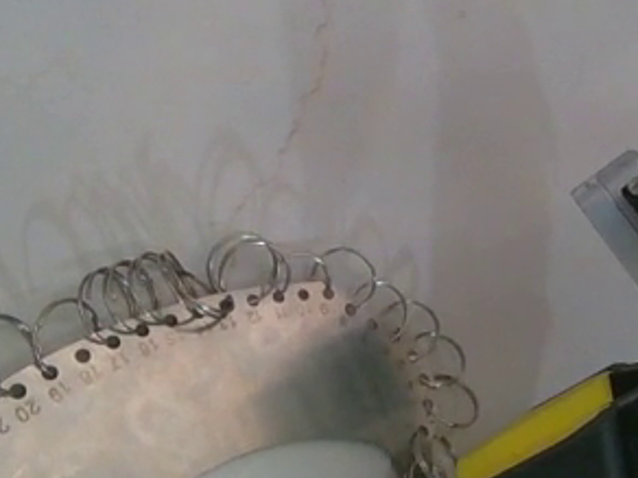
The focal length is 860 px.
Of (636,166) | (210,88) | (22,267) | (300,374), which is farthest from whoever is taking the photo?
(210,88)

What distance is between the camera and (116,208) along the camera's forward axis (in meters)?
0.284

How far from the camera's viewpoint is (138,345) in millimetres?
267

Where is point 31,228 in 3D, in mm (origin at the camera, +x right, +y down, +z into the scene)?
(-84, -4, 267)

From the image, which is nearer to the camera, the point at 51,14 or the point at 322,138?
the point at 51,14

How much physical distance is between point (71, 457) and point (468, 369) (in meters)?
0.147

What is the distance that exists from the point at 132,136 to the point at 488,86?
0.595 feet

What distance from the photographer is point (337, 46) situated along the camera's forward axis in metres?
0.363

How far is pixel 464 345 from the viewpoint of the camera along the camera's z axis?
1.075 feet

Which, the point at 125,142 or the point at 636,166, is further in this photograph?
the point at 125,142

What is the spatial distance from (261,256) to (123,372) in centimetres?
6.4

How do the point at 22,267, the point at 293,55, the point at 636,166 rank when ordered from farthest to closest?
1. the point at 293,55
2. the point at 22,267
3. the point at 636,166

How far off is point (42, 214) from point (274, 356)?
0.275 ft

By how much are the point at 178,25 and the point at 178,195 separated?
7.2 centimetres

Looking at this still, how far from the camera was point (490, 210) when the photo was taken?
14.45 inches

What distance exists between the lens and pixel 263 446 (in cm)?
27.3

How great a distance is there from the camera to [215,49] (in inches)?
13.00

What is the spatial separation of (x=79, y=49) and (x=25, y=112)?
33mm

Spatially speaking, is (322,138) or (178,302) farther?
(322,138)

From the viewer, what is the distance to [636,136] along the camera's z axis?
44.8 centimetres

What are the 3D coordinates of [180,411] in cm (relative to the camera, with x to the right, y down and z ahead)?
(-4.0, 5.1, 26.5)

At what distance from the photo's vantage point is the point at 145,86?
30.8 centimetres

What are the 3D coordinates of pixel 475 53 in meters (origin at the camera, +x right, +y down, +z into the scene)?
(0.076, -0.090, 0.408)
